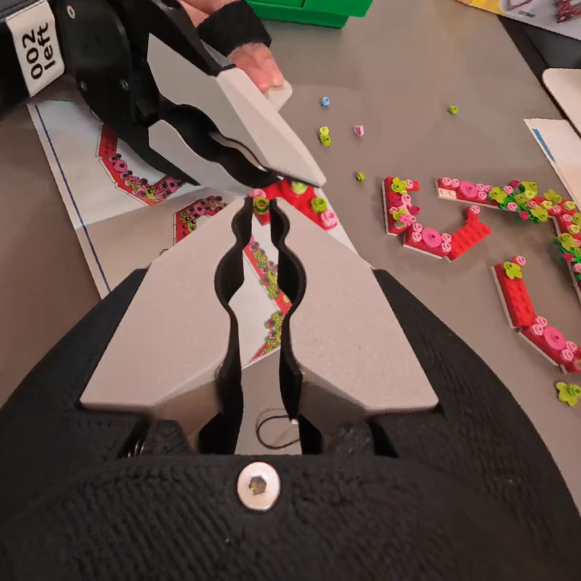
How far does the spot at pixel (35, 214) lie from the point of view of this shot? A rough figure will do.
~9 inches

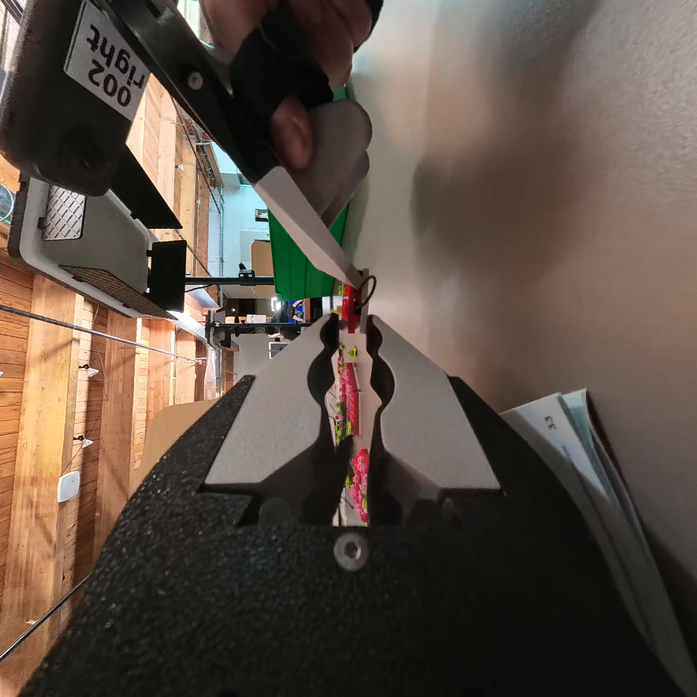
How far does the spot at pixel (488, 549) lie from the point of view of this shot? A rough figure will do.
~2 inches

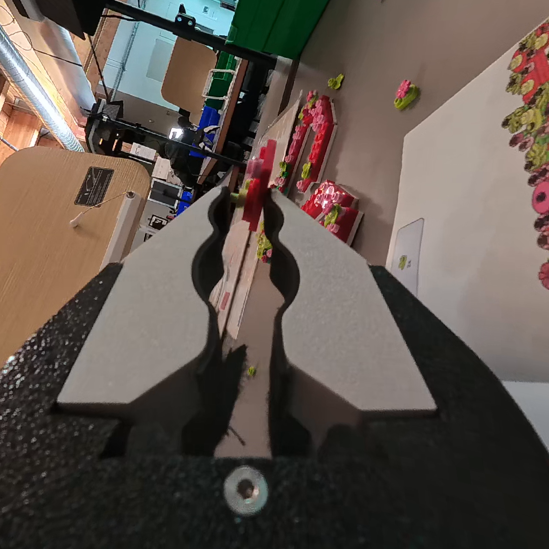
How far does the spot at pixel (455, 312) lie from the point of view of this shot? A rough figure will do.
~6 inches

